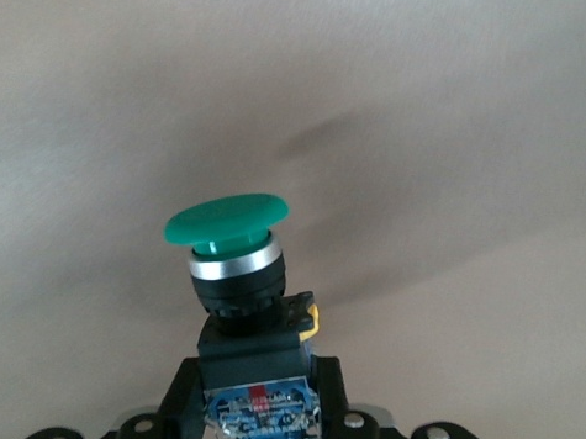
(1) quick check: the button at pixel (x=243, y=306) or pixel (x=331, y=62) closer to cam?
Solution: button at pixel (x=243, y=306)
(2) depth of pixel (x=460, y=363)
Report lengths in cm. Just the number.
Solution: 24.0
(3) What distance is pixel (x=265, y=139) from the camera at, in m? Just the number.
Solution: 0.199
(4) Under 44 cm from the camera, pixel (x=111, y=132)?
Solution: yes
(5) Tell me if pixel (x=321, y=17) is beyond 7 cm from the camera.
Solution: yes
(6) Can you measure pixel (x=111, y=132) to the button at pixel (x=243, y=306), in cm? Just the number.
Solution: 10.3
